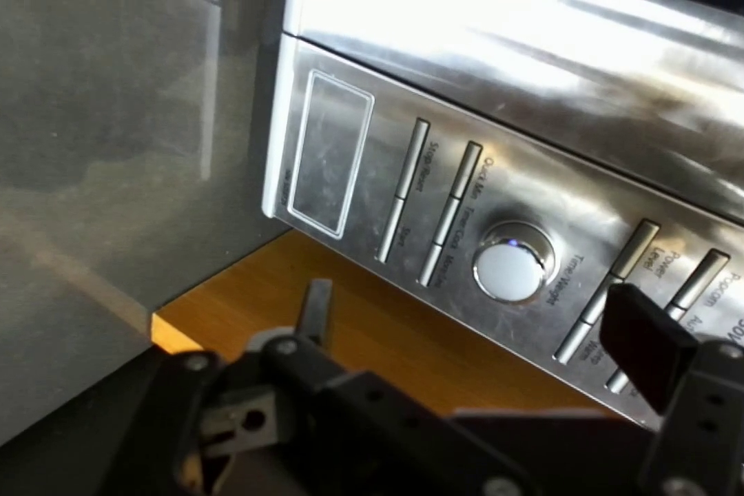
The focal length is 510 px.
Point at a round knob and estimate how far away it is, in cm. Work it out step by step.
Position in the image: (512, 267)
Edges: (483, 291), (542, 232)
Span in the image = √((542 − 483)² + (291 − 232)²) = 83 px
Physical span ≈ 3.0 cm
Distance = focal length × physical span ÷ span in the image = 510 × 3.0 ÷ 83 = 18.4 cm
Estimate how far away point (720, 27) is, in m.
0.134
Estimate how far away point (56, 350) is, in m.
0.206
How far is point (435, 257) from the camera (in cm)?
21.0
